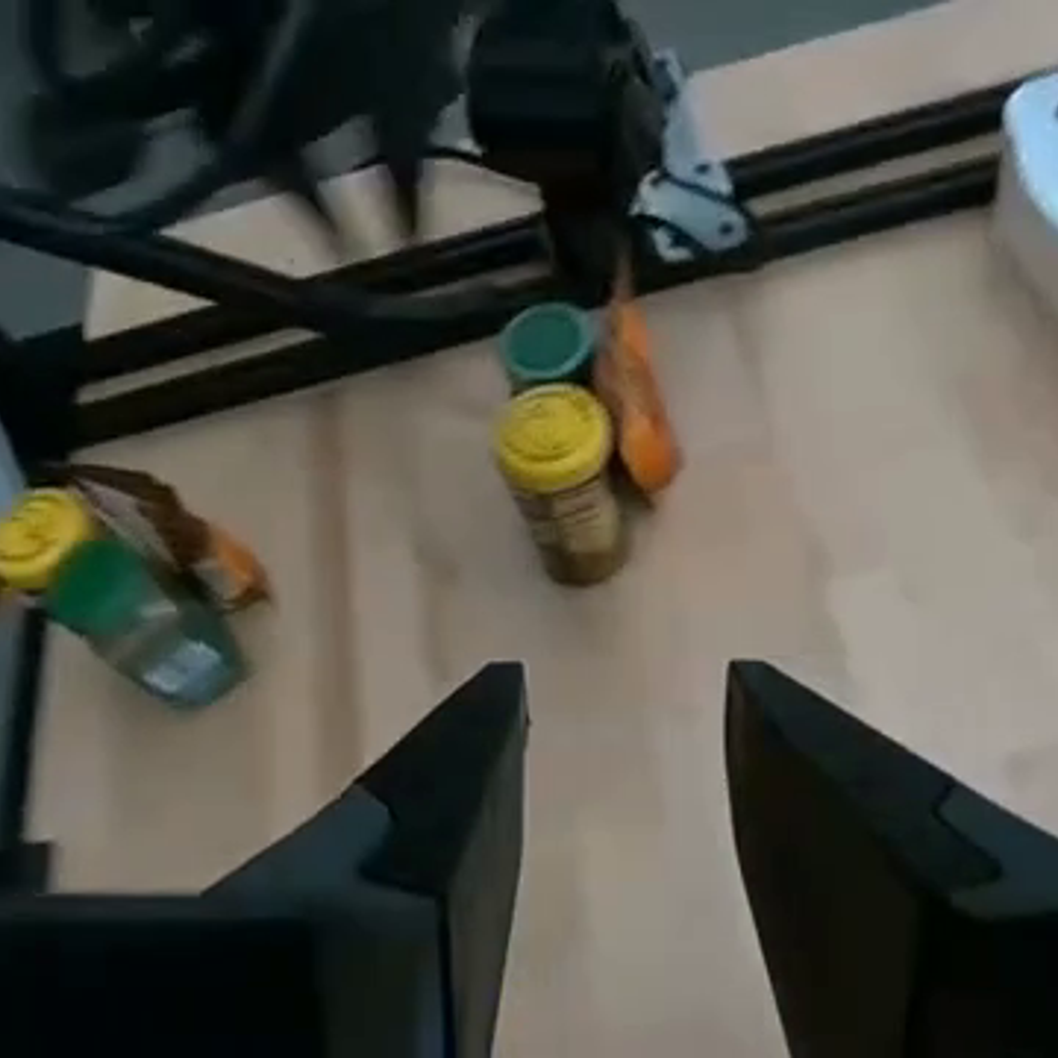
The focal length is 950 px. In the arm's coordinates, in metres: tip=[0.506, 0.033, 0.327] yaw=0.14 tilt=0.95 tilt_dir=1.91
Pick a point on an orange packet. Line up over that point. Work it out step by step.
Orange packet: pixel (639, 412)
Spot straight below the gripper: (773, 1004)
Offset right in the picture ~ -0.027 m
Offset up in the picture ~ 0.245 m
Picture right, in the arm's axes = (cos(yaw), sin(yaw)) = (cos(0.14), sin(0.14)) = (0.990, 0.140)
Picture up, in the arm's axes = (-sin(yaw), cos(yaw)) = (-0.140, 0.990)
Move = offset right * picture right + offset up * picture up = -0.027 * (0.990, 0.140) + 0.245 * (-0.140, 0.990) = (-0.061, 0.239) m
Goal = tip + move = (0.506, 0.033) + (-0.061, 0.239) = (0.445, 0.272) m
Length of the move = sqrt((-0.061)**2 + 0.239**2) = 0.247 m
Lined up already (within 0.02 m)? 0.247 >= 0.02, so no
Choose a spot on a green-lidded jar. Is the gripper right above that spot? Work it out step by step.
Green-lidded jar: pixel (545, 348)
Spot straight below the gripper: (773, 1004)
Offset right in the picture ~ -0.062 m
Offset up in the picture ~ 0.257 m
Picture right, in the arm's axes = (cos(yaw), sin(yaw)) = (cos(0.14), sin(0.14)) = (0.990, 0.140)
Picture up, in the arm's axes = (-sin(yaw), cos(yaw)) = (-0.140, 0.990)
Move = offset right * picture right + offset up * picture up = -0.062 * (0.990, 0.140) + 0.257 * (-0.140, 0.990) = (-0.097, 0.246) m
Goal = tip + move = (0.506, 0.033) + (-0.097, 0.246) = (0.409, 0.279) m
Length of the move = sqrt((-0.097)**2 + 0.246**2) = 0.264 m
Lined up (within 0.02 m)? 0.264 >= 0.02, so no
